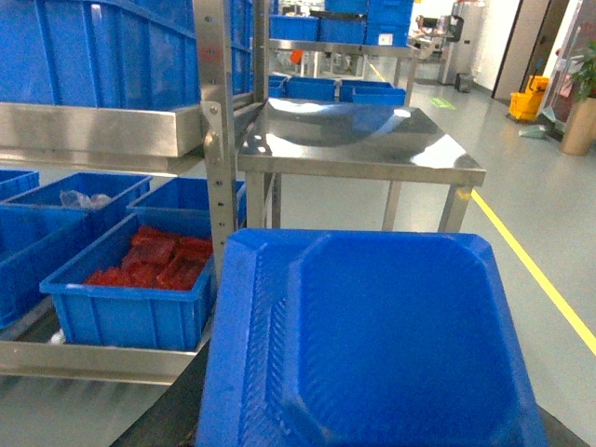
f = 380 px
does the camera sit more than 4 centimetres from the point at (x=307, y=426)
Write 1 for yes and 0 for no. 1
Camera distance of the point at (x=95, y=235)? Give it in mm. 1278 millimetres
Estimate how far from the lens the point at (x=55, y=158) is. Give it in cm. 60.8 centimetres
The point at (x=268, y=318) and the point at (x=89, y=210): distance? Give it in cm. 138.0 centimetres
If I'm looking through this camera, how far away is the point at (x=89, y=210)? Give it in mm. 1246 millimetres
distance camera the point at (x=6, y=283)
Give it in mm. 902 millimetres
